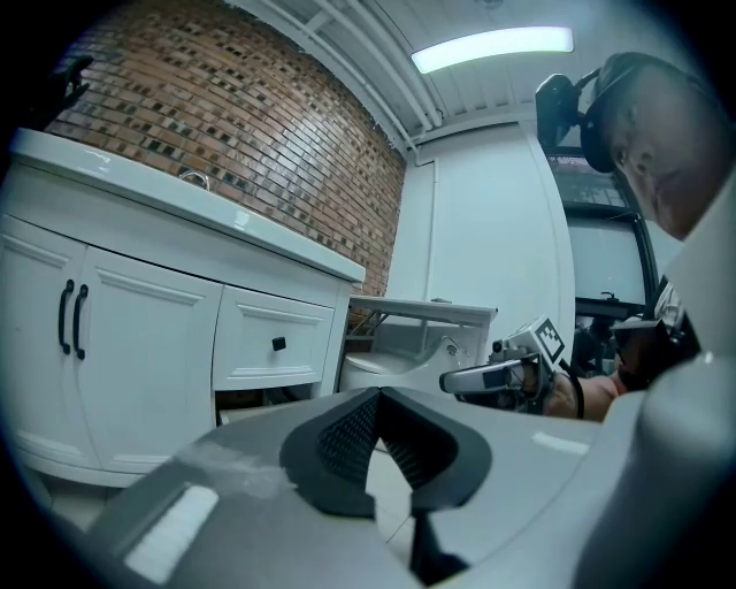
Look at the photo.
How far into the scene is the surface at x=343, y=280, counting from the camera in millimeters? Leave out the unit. 534
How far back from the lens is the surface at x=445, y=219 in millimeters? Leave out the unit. 1338
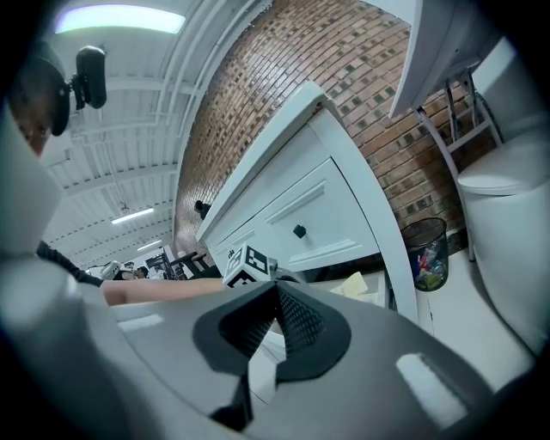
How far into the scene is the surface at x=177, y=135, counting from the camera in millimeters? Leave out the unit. 1807
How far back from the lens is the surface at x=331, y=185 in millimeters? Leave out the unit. 252
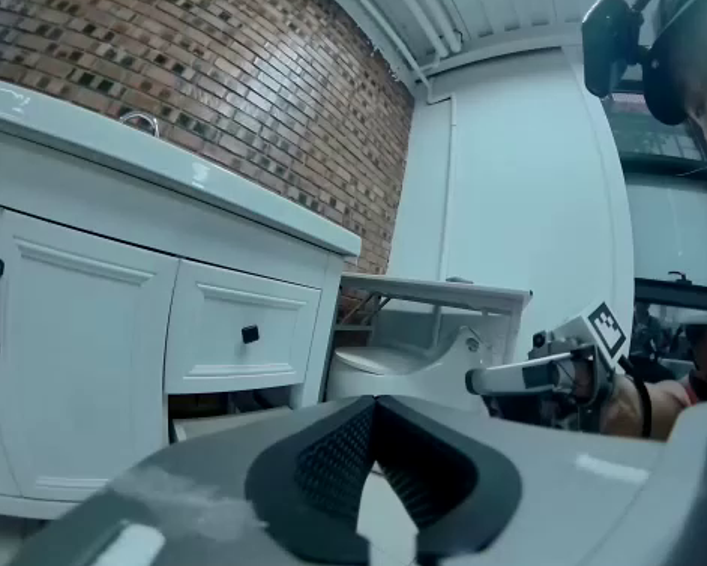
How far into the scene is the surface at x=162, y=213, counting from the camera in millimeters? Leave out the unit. 285
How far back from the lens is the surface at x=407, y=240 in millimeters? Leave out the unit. 1440
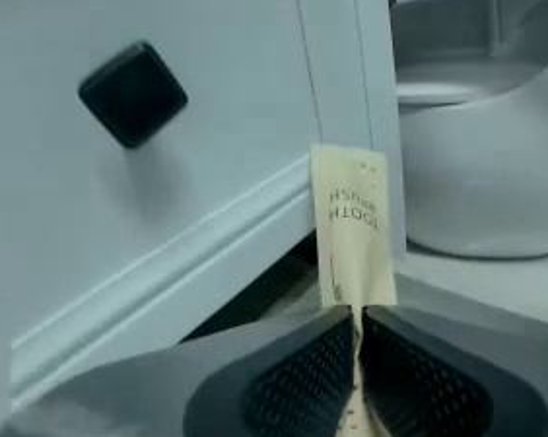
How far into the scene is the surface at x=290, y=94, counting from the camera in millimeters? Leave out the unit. 146
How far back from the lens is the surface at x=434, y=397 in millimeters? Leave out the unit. 68
